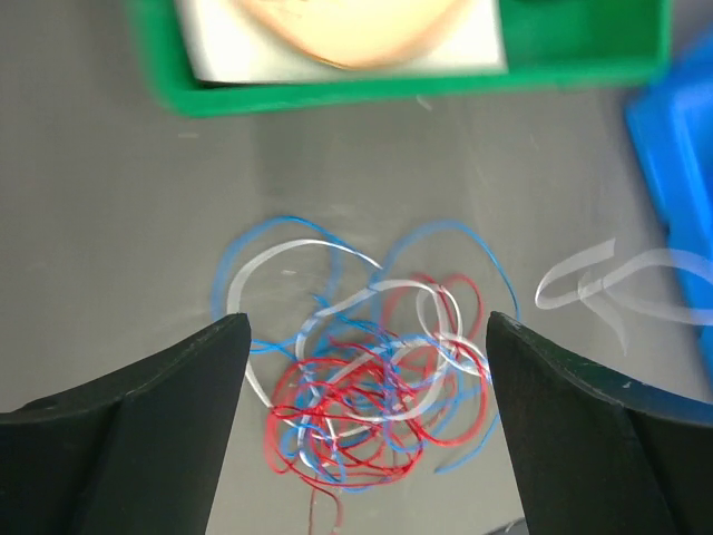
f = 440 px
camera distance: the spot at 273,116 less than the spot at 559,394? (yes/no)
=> no
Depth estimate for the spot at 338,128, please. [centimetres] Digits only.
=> 29.9
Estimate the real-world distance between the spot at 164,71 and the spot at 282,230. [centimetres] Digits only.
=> 12.2
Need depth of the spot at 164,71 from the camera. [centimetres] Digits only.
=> 19.7
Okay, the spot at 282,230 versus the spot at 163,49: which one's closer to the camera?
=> spot at 163,49
